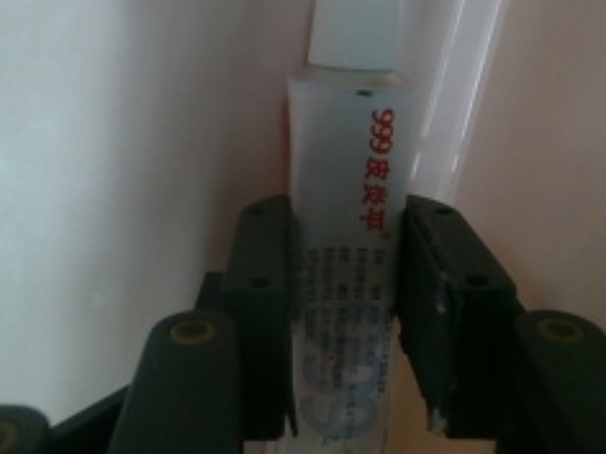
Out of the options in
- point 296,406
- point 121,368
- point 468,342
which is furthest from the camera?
point 121,368

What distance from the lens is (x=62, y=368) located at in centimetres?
11.2

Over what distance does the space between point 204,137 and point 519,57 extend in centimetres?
6.9

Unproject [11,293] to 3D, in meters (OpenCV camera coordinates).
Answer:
(-0.055, 0.013, 0.105)

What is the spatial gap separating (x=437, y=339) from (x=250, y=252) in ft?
0.10

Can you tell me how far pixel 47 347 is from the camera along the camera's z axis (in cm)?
11.0

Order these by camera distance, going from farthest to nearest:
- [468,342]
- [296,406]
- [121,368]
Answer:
[121,368] > [296,406] > [468,342]

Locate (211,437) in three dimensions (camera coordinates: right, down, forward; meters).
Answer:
(-0.009, 0.020, 0.055)

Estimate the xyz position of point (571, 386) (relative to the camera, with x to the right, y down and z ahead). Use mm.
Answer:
(29, 17, 62)

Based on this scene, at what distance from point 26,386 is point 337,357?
0.210ft

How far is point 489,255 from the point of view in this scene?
81 millimetres

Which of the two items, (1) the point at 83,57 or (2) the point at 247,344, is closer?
(2) the point at 247,344

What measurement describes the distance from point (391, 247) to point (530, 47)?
6.0 cm

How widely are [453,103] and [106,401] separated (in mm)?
94

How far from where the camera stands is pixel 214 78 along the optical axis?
0.347 feet

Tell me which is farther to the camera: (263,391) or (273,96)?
(273,96)

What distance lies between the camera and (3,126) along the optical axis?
0.315ft

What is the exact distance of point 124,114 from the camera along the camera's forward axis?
0.335 ft

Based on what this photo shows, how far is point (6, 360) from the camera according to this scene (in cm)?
10.8

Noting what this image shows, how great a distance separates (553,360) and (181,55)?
79mm

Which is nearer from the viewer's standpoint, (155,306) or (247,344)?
(247,344)

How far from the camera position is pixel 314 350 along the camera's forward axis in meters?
0.09

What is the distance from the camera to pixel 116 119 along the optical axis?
10.2 cm
